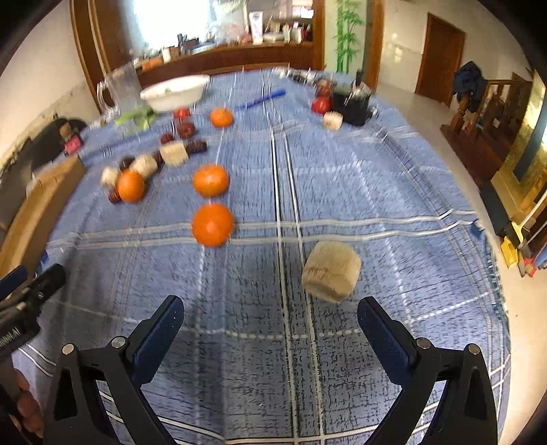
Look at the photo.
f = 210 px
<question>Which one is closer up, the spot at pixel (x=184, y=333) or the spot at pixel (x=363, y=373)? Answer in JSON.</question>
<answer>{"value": "spot at pixel (x=363, y=373)"}</answer>
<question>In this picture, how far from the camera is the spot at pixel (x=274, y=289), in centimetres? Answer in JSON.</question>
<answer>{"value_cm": 13.9}</answer>
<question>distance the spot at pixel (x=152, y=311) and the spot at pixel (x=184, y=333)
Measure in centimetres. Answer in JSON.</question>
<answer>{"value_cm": 3.3}</answer>
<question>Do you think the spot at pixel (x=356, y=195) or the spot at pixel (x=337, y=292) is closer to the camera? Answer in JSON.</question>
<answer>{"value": "spot at pixel (x=337, y=292)"}</answer>
